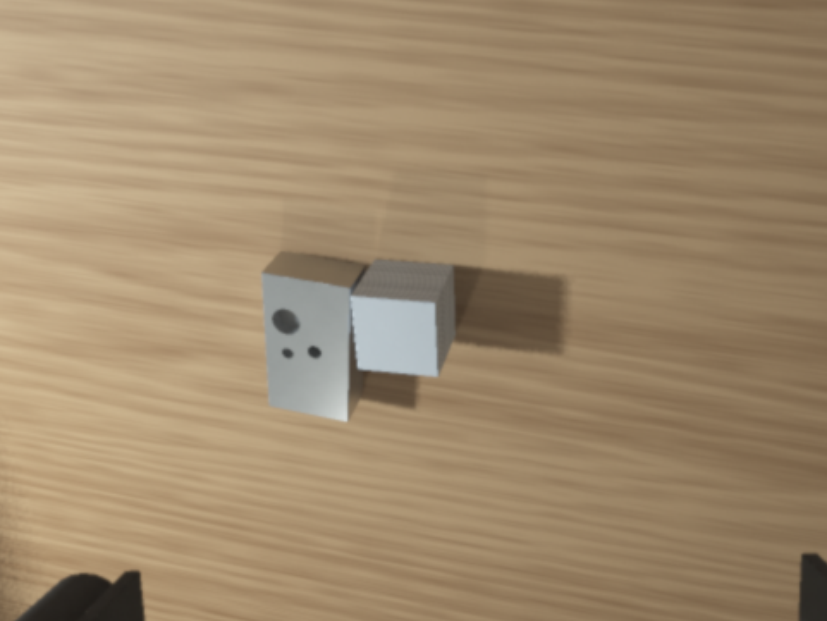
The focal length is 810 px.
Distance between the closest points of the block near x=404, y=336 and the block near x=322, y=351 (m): 0.007
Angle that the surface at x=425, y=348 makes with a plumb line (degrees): 90
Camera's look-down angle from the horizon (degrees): 57
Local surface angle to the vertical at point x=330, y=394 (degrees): 90
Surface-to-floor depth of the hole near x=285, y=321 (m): 0.009
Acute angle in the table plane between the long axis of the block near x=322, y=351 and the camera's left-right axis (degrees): 87
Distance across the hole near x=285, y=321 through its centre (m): 0.018
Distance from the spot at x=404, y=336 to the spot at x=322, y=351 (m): 0.066
